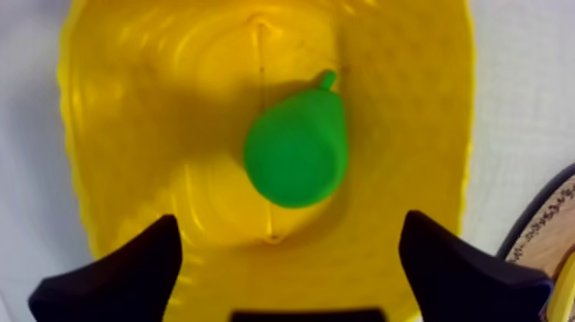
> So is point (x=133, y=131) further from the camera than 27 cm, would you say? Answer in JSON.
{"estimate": false}
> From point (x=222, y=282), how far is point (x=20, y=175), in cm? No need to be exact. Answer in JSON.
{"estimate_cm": 21}
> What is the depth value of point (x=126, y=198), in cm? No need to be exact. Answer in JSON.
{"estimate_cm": 17}
